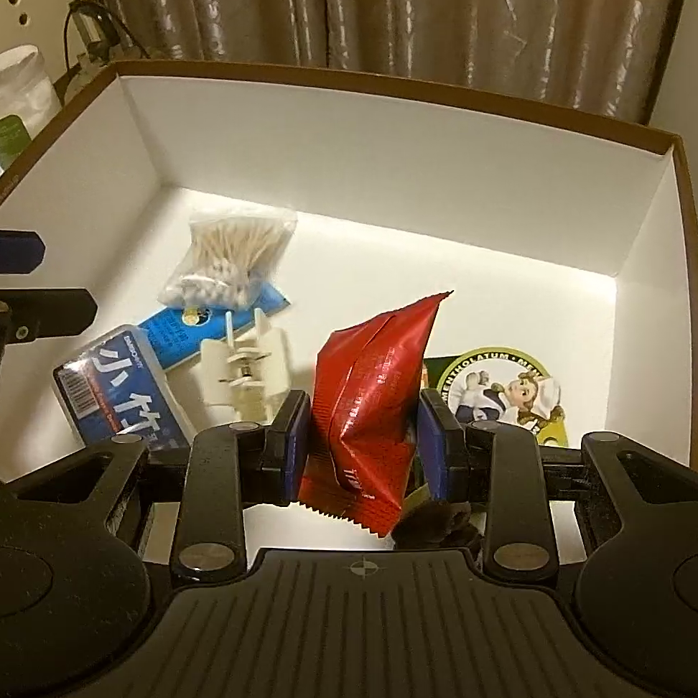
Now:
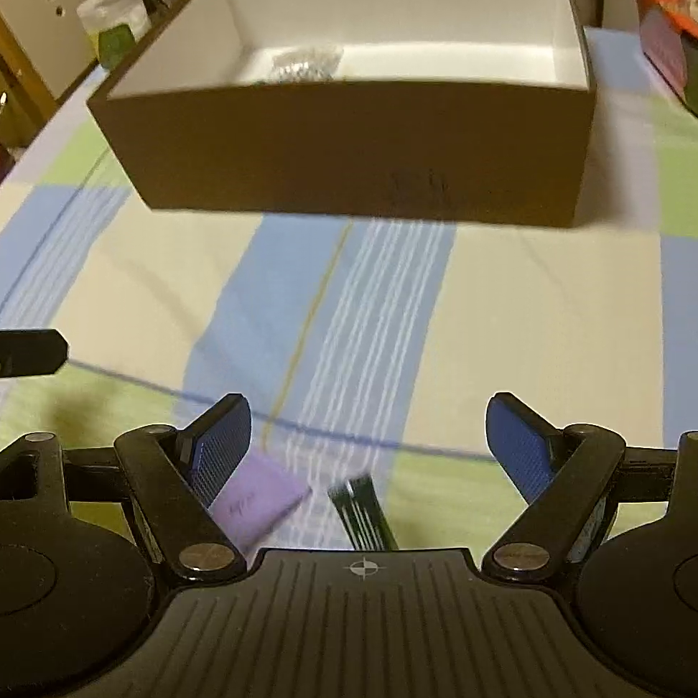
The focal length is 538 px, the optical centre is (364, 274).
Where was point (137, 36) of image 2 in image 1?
[32, 132]
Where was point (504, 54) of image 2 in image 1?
[541, 283]
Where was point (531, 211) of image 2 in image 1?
hidden
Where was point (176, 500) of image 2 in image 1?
on the gripper
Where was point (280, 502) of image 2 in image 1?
out of view
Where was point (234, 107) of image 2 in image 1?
hidden
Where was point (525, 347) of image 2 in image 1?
out of view
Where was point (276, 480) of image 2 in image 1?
out of view
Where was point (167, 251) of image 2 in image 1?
hidden
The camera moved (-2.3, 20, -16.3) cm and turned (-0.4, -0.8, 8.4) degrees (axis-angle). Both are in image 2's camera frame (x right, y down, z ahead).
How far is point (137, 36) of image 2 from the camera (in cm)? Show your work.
Match in image 1: (32, 132)
Lens distortion: too large to triangulate
Depth by eye ≈ 55.5 cm
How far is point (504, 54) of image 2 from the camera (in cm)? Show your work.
Match in image 1: (541, 283)
Lens distortion: too large to triangulate
Depth by eye ≈ 47.7 cm
